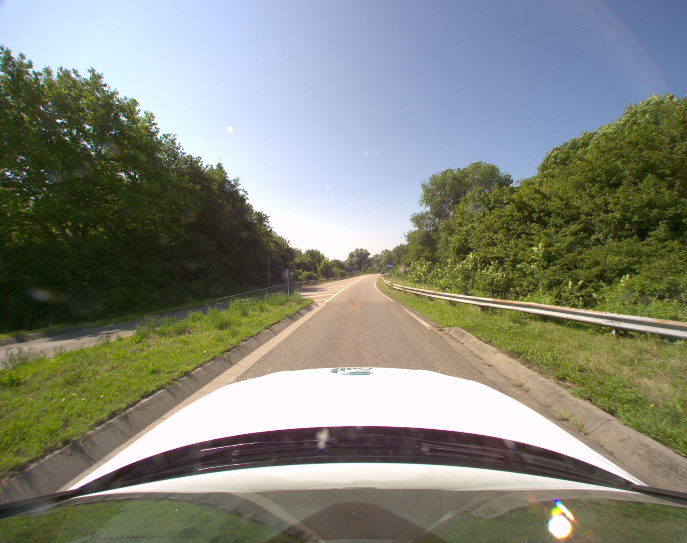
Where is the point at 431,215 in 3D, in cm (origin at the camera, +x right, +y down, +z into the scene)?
(1146, -736, 3531)

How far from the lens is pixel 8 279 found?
9.58 meters

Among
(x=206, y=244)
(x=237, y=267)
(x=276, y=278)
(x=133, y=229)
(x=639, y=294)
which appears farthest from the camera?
(x=276, y=278)

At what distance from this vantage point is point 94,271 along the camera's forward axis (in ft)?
50.0

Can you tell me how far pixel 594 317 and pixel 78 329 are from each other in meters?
15.2

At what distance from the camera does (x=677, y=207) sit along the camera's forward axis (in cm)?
930

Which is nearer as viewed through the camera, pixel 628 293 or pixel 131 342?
pixel 131 342

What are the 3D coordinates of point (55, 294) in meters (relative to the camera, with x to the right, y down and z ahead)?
(-14.47, 1.22, 12.70)

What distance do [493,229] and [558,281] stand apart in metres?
6.77

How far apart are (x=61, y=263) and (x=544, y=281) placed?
21.6 metres

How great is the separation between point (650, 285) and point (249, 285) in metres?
28.2

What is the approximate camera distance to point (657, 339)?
495cm

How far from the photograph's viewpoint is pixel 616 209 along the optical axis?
10.3m

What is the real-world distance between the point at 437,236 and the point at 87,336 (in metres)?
34.4

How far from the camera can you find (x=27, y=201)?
1181cm

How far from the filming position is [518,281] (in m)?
13.6

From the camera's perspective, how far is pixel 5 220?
34.4ft

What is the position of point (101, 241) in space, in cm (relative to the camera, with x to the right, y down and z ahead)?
(-1373, -155, 1429)

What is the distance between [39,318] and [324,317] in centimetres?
1330

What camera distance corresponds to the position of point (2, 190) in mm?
10772

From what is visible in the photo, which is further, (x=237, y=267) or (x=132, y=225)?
(x=237, y=267)

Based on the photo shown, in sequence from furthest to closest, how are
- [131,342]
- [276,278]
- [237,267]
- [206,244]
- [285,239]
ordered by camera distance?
[285,239], [276,278], [237,267], [206,244], [131,342]
